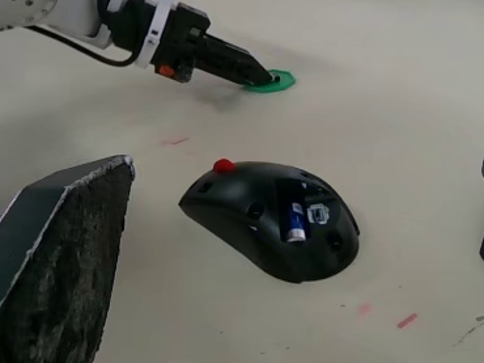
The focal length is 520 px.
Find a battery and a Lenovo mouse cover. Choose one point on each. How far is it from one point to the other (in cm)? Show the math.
Battery: pixel (294, 235), depth ≈ 25.5 cm
Lenovo mouse cover: pixel (277, 214), depth ≈ 26.5 cm
Gap in the image plane ≈ 1.2 cm
Depth gap = 26.5 − 25.5 = 1.0 cm
Straight-line distance = √(gap in the image plane² + depth gap²) = √(1.2² + 1.0²) = 1.6 cm
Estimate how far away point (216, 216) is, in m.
0.282
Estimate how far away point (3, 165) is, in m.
0.357
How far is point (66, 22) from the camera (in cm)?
39.5
